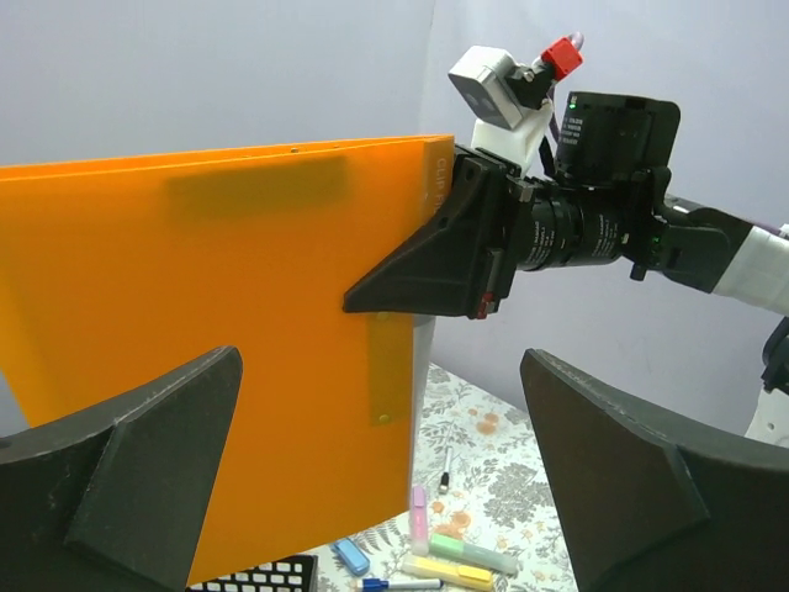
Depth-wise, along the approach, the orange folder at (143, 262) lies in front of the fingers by 8.8 centimetres.
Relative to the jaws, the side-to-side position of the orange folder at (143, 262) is 12.1 centimetres left.
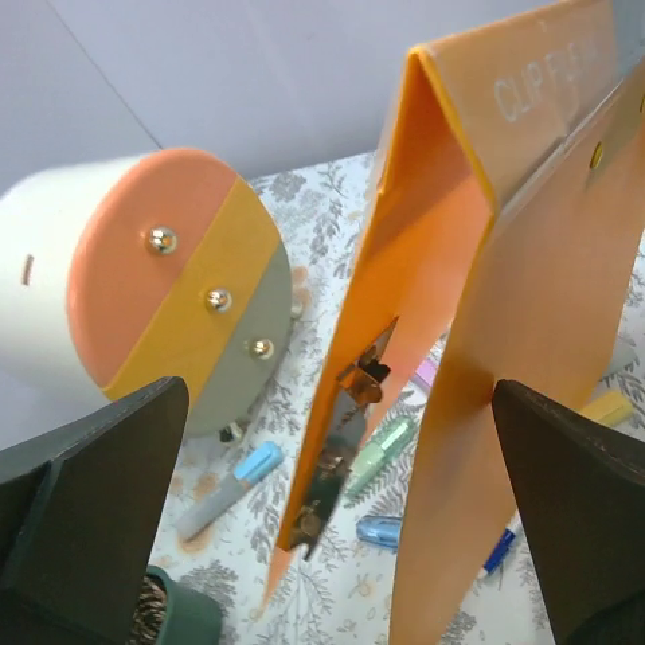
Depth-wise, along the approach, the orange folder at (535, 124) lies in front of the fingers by 1.9 centimetres.
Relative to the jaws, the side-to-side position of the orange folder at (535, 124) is 4.0 centimetres right.
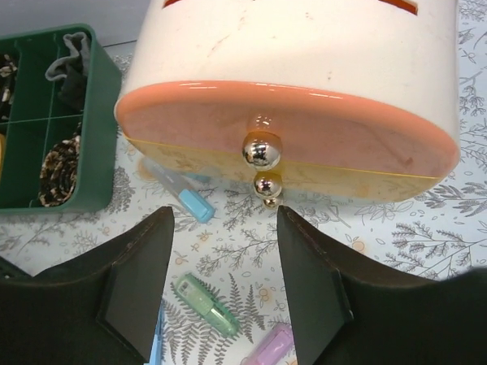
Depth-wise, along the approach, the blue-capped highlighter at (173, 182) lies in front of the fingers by 16.9 centimetres.
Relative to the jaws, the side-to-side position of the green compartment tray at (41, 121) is 23.2 centimetres left.
